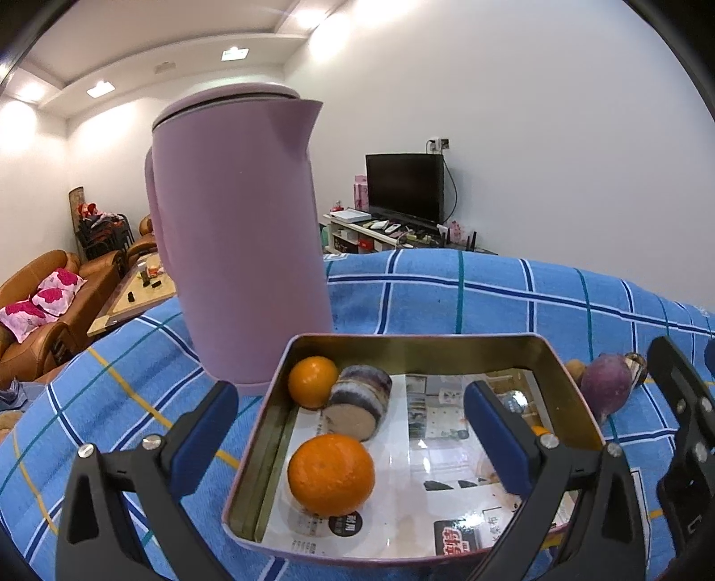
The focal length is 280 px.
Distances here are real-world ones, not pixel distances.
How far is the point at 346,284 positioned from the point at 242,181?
0.614 ft

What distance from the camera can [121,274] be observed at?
2302 millimetres

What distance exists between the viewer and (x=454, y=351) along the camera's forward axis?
0.653ft

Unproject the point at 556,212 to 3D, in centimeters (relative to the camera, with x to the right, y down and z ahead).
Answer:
(101.6, -46.0, 101.3)

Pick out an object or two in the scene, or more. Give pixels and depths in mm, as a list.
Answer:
- pink rectangular metal tin [574, 393]: 129 mm

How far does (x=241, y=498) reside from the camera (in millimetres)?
102

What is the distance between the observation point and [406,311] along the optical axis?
27.5cm

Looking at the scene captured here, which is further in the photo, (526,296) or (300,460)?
(526,296)

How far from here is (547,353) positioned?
0.171 meters

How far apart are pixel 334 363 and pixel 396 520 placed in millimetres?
129

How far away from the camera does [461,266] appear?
28.0cm

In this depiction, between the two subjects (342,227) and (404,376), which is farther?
(342,227)

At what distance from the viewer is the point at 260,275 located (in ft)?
0.583

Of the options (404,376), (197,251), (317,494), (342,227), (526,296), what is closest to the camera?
(317,494)

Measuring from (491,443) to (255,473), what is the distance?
0.118 meters

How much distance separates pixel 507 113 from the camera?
1.006 meters

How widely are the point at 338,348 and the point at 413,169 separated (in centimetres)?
173.1

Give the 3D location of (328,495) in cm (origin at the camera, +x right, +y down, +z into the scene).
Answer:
(-1.1, 9.3, 11.1)
